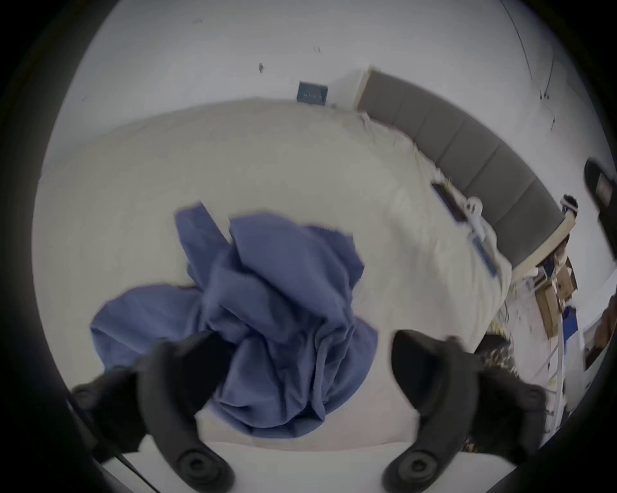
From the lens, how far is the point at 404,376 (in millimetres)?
67

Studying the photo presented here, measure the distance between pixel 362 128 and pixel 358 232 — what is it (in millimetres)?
579

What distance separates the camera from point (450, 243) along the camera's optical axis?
0.360 metres

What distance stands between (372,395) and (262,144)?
1.710ft

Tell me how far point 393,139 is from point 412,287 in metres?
0.655

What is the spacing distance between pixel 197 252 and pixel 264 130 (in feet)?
1.375

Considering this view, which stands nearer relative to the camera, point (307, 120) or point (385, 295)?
point (385, 295)

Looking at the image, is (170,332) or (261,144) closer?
(170,332)

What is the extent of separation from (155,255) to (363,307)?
0.291 m

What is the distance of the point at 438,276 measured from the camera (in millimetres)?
291

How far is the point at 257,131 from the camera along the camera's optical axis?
16.77 inches

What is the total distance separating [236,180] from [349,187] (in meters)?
0.223

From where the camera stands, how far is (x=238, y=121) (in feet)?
1.496

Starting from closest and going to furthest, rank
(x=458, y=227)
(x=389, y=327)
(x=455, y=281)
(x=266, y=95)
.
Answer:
(x=389, y=327) → (x=455, y=281) → (x=458, y=227) → (x=266, y=95)

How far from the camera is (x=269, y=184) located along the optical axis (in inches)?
12.12

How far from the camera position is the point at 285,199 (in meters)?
0.298

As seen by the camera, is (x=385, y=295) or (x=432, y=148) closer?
(x=385, y=295)

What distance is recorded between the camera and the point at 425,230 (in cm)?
35.3

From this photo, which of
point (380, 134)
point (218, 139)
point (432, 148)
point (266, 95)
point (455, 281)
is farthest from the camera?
point (266, 95)

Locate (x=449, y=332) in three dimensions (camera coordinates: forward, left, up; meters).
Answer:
(0.233, -0.246, -0.149)

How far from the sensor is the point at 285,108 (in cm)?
63.0

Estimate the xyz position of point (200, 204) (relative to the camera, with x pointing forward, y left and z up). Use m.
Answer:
(0.239, 0.163, 0.063)

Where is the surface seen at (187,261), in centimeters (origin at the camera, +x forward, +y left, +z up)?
(20.0, 15.6, -1.8)
